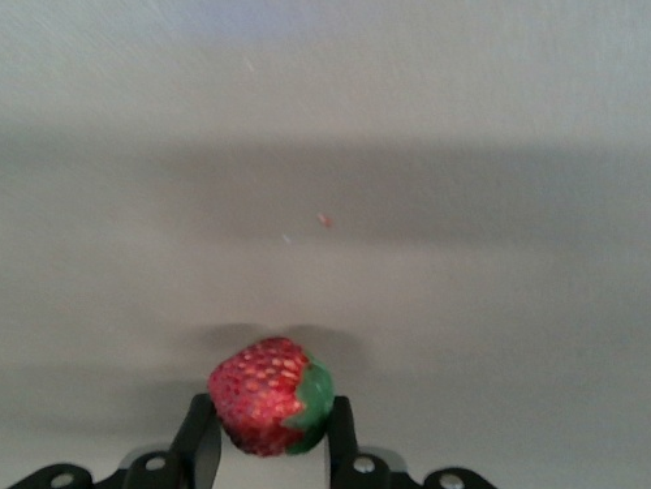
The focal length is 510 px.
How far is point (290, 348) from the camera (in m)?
0.148
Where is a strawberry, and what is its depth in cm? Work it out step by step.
Location: (271, 393)
Edges: (251, 344), (299, 453)
Size in pixels = sqrt((299 - 251)^2 + (453 - 344)^2) = 119 px
Physical size ≈ 3.3 cm
Depth = focal length * physical size / size in pixels = 510 * 3.3 / 119 = 14.1 cm
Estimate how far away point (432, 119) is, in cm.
14.7
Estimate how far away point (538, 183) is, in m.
0.154
